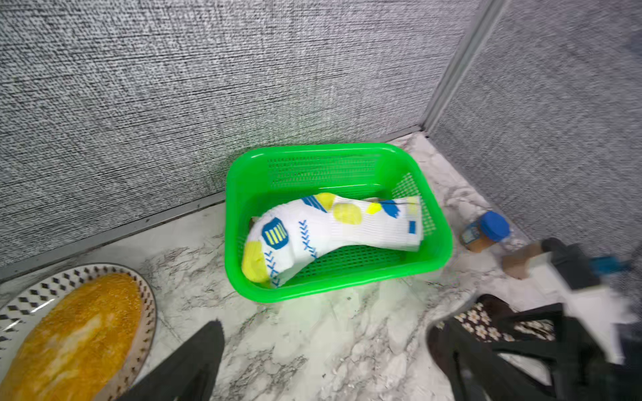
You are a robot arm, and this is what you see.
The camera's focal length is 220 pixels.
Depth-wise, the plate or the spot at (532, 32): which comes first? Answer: plate
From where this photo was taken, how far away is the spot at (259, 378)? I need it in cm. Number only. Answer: 32.3
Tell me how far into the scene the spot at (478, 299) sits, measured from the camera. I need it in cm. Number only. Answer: 43.1
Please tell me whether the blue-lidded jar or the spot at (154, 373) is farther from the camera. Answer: blue-lidded jar
